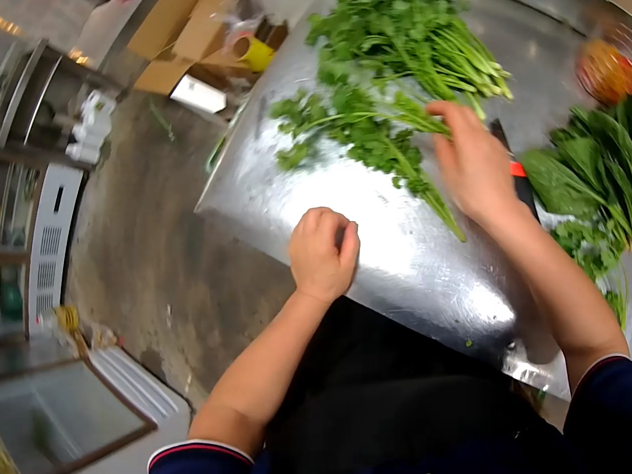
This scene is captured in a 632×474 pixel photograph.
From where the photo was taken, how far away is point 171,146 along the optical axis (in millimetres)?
1431

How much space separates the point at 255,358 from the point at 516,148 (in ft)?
1.391

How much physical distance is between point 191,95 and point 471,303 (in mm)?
1170

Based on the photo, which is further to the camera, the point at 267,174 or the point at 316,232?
the point at 267,174

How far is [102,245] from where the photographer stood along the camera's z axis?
1584 mm

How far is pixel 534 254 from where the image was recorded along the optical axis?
0.232m

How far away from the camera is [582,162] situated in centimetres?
27.1

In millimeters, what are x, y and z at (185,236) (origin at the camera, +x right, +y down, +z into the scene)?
(-603, -5, 1337)

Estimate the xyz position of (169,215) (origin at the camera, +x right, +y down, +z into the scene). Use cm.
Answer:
(-72.1, -10.4, 139.2)

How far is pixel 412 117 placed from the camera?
30.3 cm

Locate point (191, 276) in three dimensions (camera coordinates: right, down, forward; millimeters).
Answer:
(-577, 177, 1330)

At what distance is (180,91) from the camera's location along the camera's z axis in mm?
1063

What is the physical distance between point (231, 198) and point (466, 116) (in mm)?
349

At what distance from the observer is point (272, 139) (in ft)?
1.489

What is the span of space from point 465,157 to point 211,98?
3.402ft

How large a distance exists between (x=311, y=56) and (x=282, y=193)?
0.773 ft

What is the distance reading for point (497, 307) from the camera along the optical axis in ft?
1.113

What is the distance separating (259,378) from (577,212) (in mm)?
458

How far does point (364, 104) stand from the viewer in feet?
1.028
